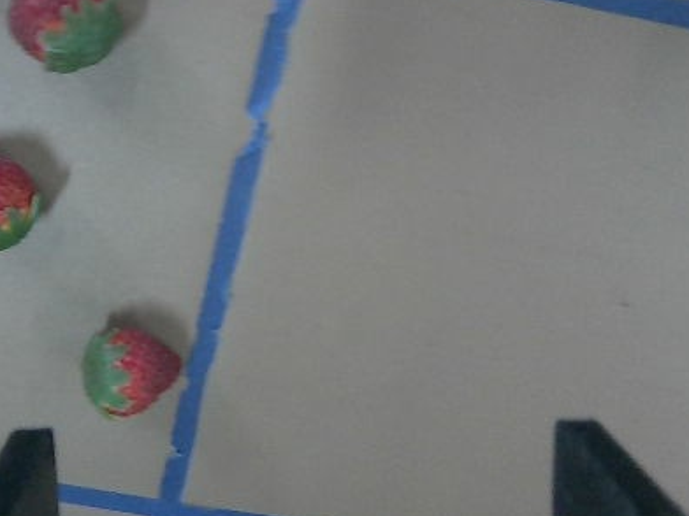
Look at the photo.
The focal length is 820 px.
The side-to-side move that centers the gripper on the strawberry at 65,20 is 63 millimeters left.
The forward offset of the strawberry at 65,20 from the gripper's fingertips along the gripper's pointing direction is 84 millimeters.
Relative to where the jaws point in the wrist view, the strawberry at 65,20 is 87 millimeters up.
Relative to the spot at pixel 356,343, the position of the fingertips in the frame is lower.
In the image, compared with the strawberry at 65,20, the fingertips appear lower.
